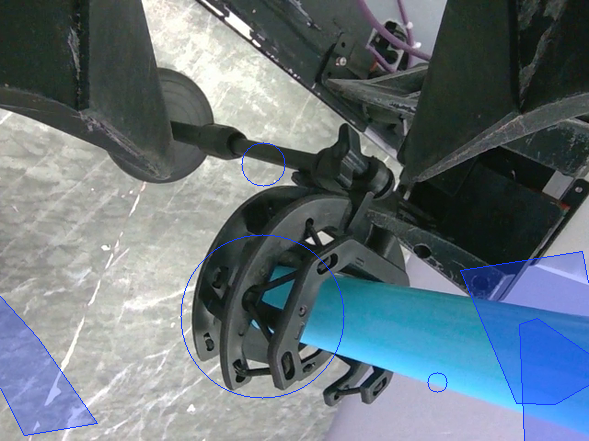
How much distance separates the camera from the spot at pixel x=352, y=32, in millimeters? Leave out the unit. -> 500
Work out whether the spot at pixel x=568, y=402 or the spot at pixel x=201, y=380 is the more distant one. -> spot at pixel x=201, y=380
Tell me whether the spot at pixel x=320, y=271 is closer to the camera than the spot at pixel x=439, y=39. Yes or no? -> no
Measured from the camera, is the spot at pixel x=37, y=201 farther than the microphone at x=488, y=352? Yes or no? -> yes
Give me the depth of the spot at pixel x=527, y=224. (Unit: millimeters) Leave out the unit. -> 179
